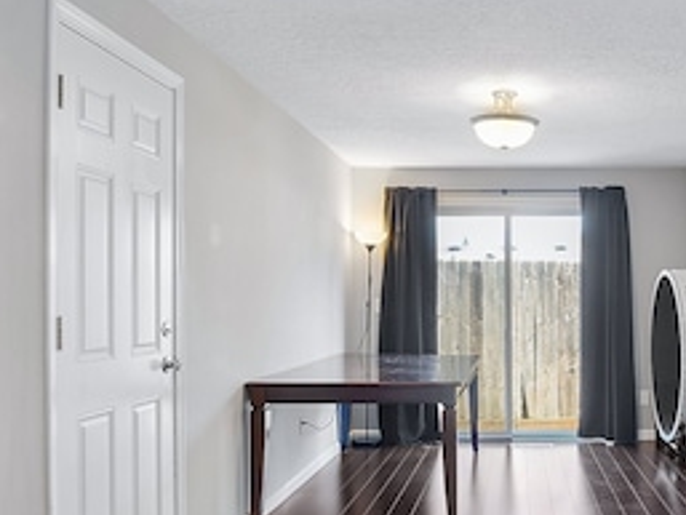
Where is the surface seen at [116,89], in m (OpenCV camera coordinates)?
(-0.77, -0.59, 3.15)

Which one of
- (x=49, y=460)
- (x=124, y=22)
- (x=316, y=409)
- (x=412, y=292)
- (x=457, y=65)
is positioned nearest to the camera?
(x=49, y=460)

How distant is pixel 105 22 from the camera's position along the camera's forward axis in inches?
121

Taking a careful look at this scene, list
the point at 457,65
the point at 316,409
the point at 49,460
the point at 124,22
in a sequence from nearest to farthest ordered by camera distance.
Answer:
1. the point at 49,460
2. the point at 124,22
3. the point at 457,65
4. the point at 316,409

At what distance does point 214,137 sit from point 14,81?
1.48 metres

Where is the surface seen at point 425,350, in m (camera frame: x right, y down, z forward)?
(0.72, 0.79, 6.56)

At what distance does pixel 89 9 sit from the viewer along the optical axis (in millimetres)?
2983

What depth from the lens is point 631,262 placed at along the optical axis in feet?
20.7

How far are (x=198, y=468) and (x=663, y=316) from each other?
12.8 ft

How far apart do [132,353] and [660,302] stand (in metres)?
4.32

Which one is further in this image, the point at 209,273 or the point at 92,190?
the point at 209,273

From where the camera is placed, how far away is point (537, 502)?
4350 millimetres

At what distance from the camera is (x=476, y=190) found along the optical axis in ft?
21.8

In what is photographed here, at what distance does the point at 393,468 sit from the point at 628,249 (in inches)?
105

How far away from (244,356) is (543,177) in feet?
10.9

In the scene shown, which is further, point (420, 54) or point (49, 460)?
point (420, 54)

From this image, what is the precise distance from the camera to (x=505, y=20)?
3227mm

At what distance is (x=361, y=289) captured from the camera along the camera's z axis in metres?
6.89

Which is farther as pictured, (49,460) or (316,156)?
(316,156)

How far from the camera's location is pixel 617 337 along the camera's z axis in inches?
245

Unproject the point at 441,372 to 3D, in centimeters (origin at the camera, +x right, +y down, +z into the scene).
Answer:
(59, 67, 452)

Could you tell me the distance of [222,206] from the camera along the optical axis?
13.4 feet

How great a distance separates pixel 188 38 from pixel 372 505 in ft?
8.66
